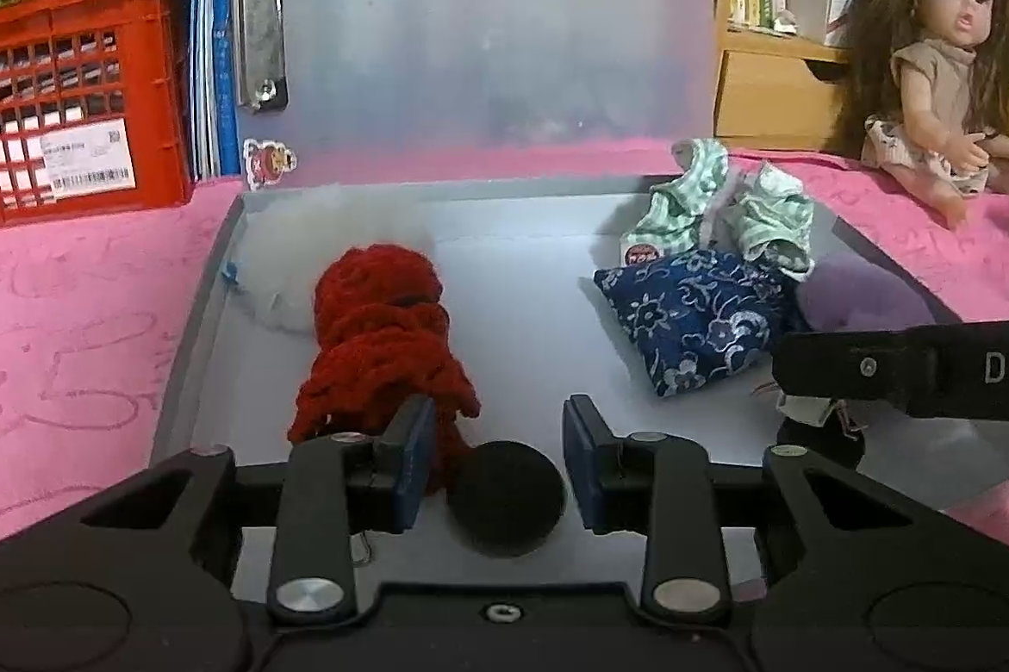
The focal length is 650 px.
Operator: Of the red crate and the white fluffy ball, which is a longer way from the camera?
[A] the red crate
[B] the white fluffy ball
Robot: [A]
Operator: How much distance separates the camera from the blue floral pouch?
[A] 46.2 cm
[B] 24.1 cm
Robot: [B]
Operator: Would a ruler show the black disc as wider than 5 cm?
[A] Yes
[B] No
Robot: [B]
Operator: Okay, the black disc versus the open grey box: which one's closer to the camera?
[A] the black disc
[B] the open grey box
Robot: [A]
